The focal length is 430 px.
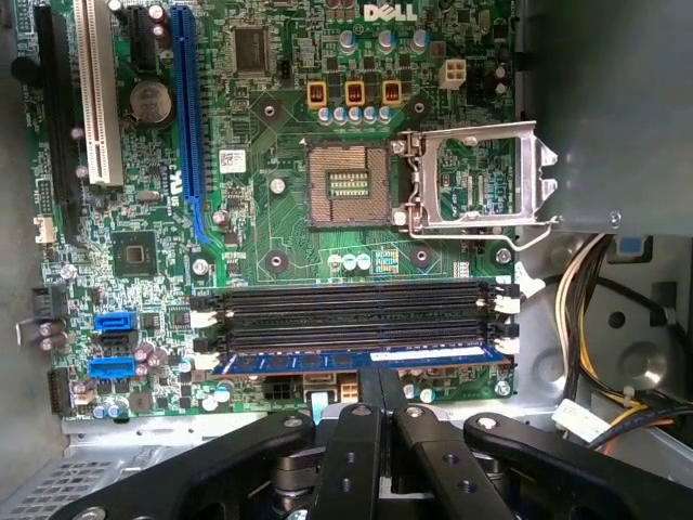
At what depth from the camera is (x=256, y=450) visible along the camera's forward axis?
98mm

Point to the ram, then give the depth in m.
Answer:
(358, 358), 0.205 m

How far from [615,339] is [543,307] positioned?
0.160ft

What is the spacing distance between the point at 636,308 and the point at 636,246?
0.036m

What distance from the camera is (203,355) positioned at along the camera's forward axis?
0.683 feet

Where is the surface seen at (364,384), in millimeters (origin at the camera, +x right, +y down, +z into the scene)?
(6, 42, 150)

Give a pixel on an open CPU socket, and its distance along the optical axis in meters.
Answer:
(348, 184), 0.218 meters

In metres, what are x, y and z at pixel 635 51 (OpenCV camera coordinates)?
(0.099, -0.073, 0.145)

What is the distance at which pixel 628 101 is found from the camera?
14.9 centimetres

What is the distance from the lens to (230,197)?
21.6cm

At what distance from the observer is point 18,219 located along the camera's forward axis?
0.205 meters

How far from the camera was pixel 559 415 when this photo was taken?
0.214 meters

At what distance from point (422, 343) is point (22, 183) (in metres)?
0.215

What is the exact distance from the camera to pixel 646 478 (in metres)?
0.084

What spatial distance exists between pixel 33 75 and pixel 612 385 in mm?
348

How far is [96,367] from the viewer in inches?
8.65

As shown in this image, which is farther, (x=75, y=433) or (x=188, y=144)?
(x=75, y=433)
